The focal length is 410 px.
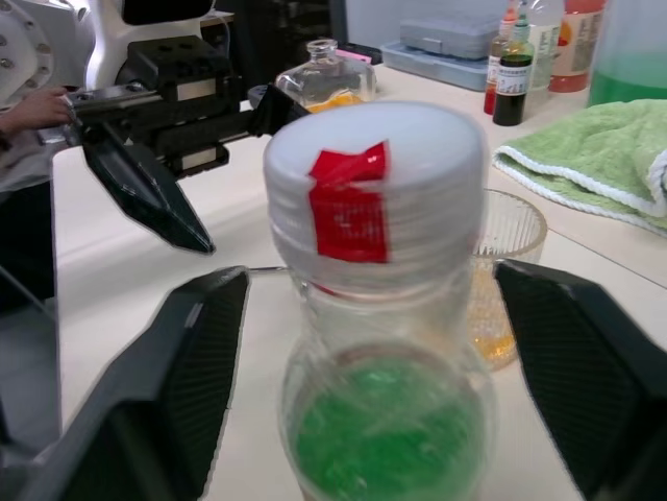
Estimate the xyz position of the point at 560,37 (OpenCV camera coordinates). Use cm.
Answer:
(31.3, -29.2, 56.8)

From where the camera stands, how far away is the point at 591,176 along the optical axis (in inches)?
14.42

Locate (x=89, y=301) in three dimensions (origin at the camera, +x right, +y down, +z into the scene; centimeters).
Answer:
(-20.0, 4.4, 33.0)

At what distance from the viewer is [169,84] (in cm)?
18.1

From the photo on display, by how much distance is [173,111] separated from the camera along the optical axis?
0.613 ft

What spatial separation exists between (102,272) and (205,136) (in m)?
0.22

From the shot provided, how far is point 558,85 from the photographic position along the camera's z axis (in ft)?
1.97

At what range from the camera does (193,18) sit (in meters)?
0.19

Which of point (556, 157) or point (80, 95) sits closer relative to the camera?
point (80, 95)

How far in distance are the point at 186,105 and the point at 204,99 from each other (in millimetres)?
10

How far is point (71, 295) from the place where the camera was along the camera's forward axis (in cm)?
33.7

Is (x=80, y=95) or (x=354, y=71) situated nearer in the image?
(x=80, y=95)

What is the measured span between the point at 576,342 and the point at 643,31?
51.0cm

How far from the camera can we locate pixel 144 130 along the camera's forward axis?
18.2cm

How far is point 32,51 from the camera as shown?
225mm

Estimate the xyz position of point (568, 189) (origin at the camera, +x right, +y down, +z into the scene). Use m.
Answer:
(0.215, -0.053, 0.377)

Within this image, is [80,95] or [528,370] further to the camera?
[80,95]

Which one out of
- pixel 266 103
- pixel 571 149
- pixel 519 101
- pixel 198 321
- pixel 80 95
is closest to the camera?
pixel 198 321

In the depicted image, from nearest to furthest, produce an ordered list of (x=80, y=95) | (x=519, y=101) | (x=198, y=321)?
1. (x=198, y=321)
2. (x=80, y=95)
3. (x=519, y=101)

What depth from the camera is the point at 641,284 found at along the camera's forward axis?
0.967ft

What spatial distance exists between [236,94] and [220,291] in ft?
0.52

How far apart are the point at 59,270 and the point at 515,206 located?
1.235 ft

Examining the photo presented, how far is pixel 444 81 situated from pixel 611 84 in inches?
10.58
